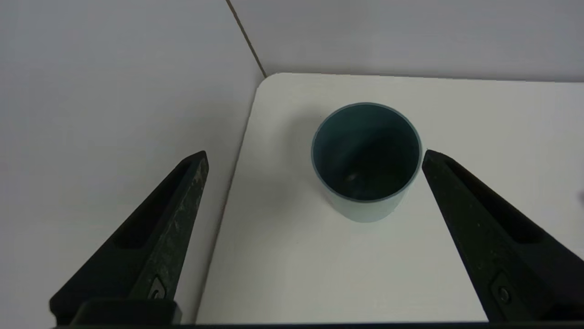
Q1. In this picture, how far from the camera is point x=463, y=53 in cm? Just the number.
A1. 28.4

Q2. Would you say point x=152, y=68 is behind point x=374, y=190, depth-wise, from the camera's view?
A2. No.

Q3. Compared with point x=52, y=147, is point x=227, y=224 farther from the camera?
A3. Yes.

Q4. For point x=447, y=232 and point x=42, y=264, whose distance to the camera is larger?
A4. point x=447, y=232

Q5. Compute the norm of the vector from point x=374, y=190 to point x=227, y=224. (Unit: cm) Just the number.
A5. 15.8

